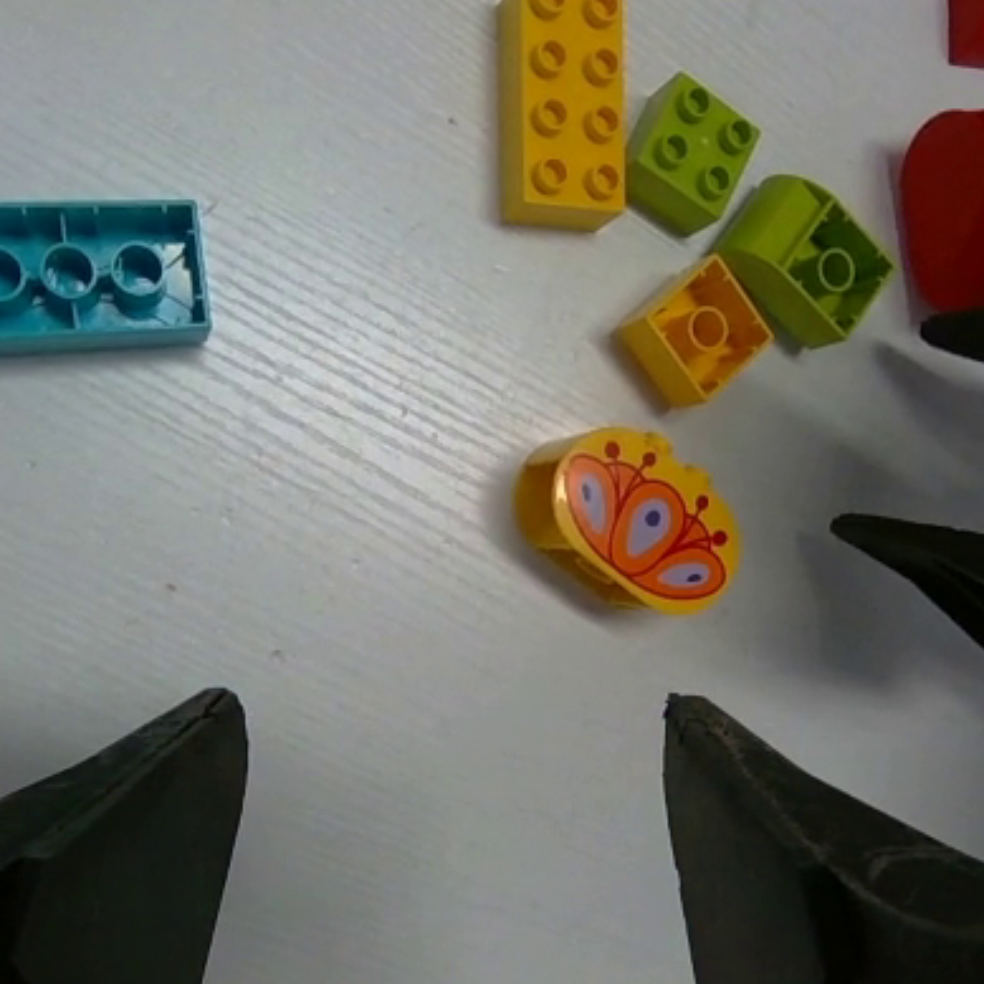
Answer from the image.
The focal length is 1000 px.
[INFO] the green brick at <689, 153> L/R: Right
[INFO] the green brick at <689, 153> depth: 287mm
